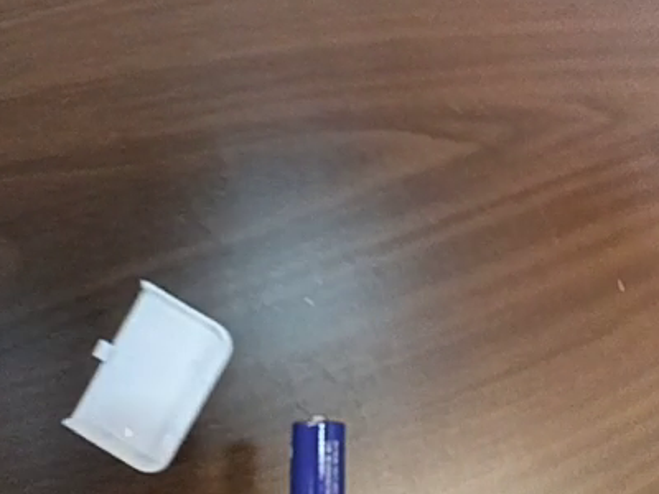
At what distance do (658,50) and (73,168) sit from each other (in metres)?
0.302

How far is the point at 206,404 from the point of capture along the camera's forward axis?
0.180m

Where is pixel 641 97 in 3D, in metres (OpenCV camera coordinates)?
(0.162, -0.077, 0.250)

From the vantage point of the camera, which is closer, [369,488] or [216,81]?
[369,488]

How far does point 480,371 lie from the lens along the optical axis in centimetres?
20.0

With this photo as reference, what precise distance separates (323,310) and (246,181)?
0.055 m

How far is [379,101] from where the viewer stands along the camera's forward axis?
0.219m

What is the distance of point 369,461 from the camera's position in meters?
0.185

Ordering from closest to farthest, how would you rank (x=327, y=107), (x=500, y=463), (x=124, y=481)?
1. (x=124, y=481)
2. (x=500, y=463)
3. (x=327, y=107)

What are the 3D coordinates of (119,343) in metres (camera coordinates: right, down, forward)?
(-0.071, 0.033, 0.177)

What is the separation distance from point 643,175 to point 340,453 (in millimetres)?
217

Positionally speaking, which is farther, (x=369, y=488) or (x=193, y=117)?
(x=193, y=117)

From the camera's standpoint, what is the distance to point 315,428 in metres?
0.099

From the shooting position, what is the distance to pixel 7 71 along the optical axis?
19.5 cm

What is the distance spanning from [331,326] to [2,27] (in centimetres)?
18.8

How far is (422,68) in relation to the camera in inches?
8.95

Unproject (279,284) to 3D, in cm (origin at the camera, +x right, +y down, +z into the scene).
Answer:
(-1.8, 1.3, 19.4)

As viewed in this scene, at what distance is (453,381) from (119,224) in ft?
0.440

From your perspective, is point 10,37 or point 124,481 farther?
point 10,37

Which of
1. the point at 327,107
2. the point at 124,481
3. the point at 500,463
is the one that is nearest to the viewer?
the point at 124,481

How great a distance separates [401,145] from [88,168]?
0.121m

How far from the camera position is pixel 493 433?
0.641 ft

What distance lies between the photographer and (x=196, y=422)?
17.8 cm
